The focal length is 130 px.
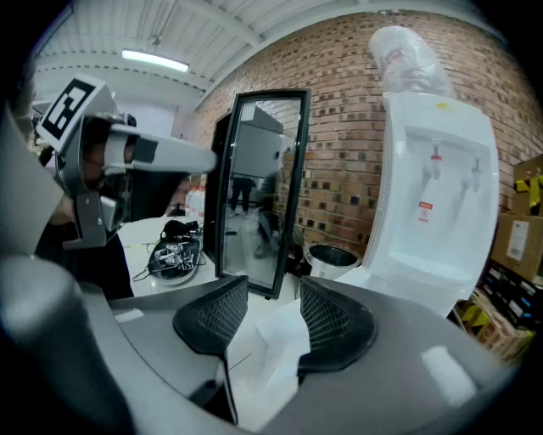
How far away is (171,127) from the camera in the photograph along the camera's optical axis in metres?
2.87

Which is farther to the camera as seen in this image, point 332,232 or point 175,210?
point 175,210

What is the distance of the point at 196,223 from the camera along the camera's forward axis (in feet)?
3.46

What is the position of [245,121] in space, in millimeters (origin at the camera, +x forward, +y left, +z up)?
(537, 135, 458)

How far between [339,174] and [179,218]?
1.95 m

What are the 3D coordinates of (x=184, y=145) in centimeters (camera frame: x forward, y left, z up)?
(8.9, 7.6, 5.9)

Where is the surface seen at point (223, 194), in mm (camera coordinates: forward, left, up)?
(590, 240, 95)

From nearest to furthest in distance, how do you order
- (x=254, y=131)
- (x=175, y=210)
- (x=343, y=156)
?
(x=254, y=131), (x=343, y=156), (x=175, y=210)

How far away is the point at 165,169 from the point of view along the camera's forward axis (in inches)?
3.40

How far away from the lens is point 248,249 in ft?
2.07

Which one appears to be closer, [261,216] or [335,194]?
[261,216]

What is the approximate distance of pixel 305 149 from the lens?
1.531 feet

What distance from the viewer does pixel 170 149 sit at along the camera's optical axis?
8.2 centimetres

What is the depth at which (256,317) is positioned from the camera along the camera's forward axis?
0.47 metres

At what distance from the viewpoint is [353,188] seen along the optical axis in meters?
0.60

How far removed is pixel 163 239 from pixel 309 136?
3.882ft

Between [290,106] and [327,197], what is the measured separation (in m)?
0.50

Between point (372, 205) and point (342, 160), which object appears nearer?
point (372, 205)

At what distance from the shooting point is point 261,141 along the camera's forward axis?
1.765 ft

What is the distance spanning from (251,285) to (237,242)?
0.24 metres

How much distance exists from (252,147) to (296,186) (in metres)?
0.28

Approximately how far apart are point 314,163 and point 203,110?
8.983ft

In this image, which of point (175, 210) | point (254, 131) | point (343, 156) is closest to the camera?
point (254, 131)
